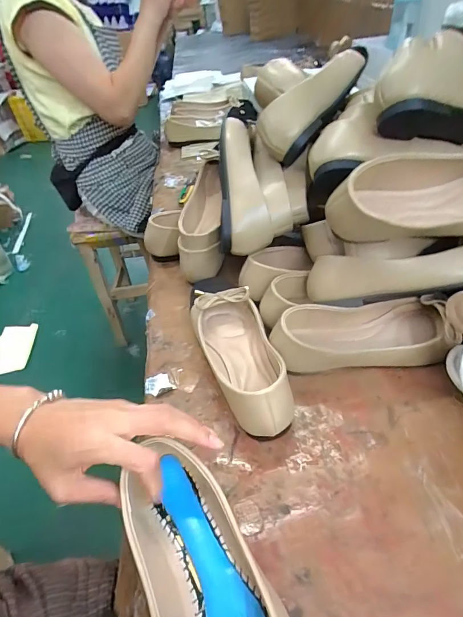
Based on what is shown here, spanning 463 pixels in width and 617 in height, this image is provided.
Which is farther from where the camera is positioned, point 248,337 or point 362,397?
point 248,337

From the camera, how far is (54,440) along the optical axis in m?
0.287

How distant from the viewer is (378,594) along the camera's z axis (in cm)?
26.4

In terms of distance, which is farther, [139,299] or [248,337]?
[139,299]

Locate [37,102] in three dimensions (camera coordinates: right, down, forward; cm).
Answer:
(-47.2, -50.1, 88.9)

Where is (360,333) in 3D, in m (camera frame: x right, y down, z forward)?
(0.151, 0.029, 0.428)

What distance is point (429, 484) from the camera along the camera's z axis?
0.317 m

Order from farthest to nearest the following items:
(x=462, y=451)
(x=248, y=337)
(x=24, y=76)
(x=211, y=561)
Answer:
1. (x=24, y=76)
2. (x=248, y=337)
3. (x=462, y=451)
4. (x=211, y=561)

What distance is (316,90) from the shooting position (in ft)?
1.567

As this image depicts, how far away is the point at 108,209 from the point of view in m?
1.020

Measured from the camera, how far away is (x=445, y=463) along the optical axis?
328 millimetres

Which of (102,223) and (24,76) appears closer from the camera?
(24,76)

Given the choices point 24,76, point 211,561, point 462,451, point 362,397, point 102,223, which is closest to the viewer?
point 211,561

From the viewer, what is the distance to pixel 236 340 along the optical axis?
1.484 feet

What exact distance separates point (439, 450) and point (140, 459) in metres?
0.269

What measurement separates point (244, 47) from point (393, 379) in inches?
104.31

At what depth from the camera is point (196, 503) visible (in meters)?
0.316

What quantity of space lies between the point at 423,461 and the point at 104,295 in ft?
3.779

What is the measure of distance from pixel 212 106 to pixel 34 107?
46.5 centimetres

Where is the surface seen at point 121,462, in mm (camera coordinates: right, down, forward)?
(-82, 115, 271)

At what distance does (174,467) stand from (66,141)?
36.54 inches

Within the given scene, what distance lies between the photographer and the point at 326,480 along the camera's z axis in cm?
32.8

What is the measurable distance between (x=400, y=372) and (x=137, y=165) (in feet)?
2.904
